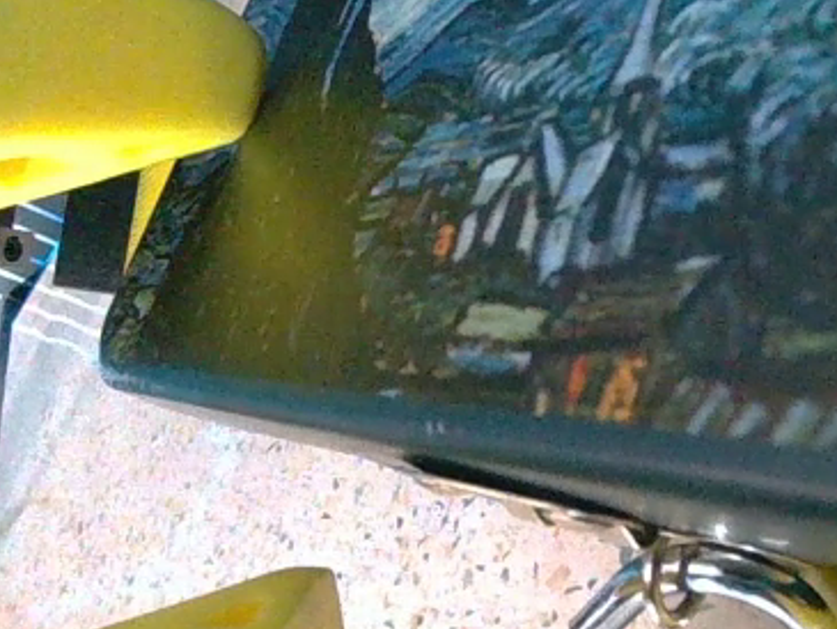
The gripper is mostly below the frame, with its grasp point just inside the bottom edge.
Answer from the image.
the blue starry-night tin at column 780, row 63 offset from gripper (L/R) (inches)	0.4 right
